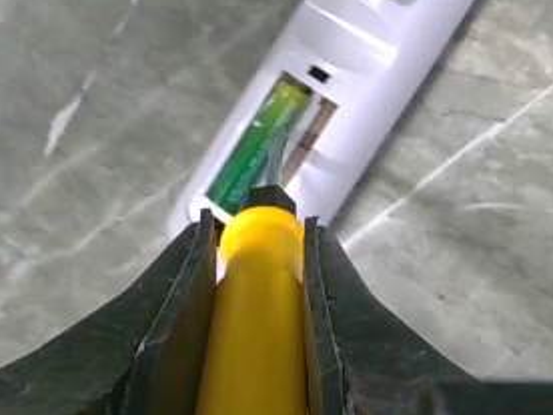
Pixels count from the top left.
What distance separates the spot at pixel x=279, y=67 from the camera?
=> 0.235 m
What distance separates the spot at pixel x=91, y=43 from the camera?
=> 0.287 m
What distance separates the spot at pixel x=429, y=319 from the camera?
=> 0.232 m
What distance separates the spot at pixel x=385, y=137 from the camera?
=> 0.236 m
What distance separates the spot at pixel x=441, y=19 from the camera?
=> 0.218 m
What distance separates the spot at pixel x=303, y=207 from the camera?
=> 0.234 m
